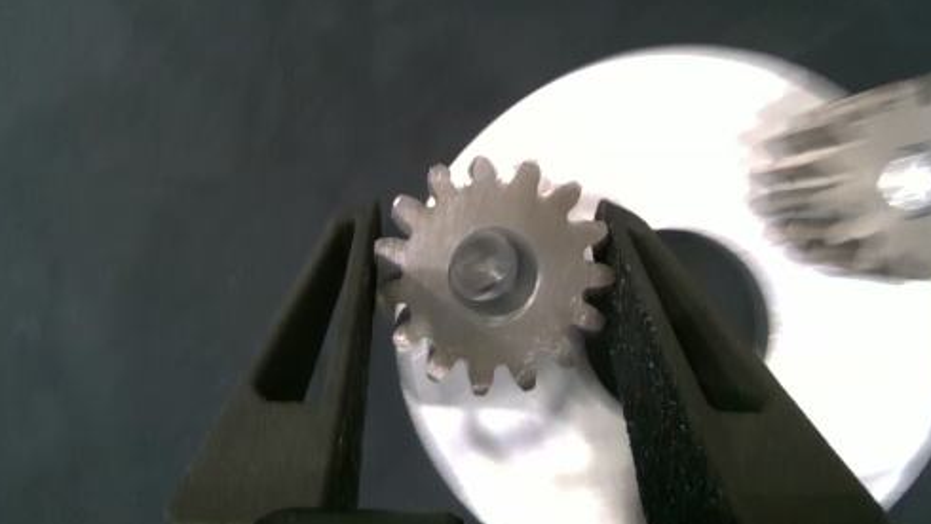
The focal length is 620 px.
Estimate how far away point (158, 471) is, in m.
0.167
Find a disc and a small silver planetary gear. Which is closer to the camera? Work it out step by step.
Disc: pixel (633, 128), depth ≈ 15.4 cm
Small silver planetary gear: pixel (491, 272), depth ≈ 11.0 cm
Depths: 11.0 < 15.4
Closer: small silver planetary gear
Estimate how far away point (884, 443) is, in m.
0.154
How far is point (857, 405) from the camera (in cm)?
15.3
